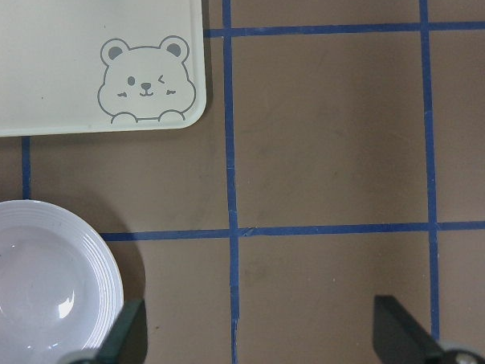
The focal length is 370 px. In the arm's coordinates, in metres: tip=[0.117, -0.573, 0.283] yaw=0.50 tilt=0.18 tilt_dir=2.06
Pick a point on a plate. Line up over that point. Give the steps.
Plate: pixel (46, 287)
Going straight down, the gripper lands at: (240, 236)
Error right in the picture ≈ -0.232 m
Error up in the picture ≈ -0.055 m
Picture right, in the arm's axes = (cos(yaw), sin(yaw)) = (cos(0.50), sin(0.50)) = (0.878, 0.479)
Picture up, in the arm's axes = (-sin(yaw), cos(yaw)) = (-0.479, 0.878)
Move = error right × picture right + error up × picture up = -0.232 × (0.878, 0.479) + (-0.055) × (-0.479, 0.878) = (-0.177, -0.159) m
Goal = tip + move = (0.117, -0.573) + (-0.177, -0.159) = (-0.060, -0.732) m
Distance to move = √((-0.177)² + (-0.159)²) = 0.238 m
Already lined up (within 0.02 m)? 0.238 ≥ 0.02, so no
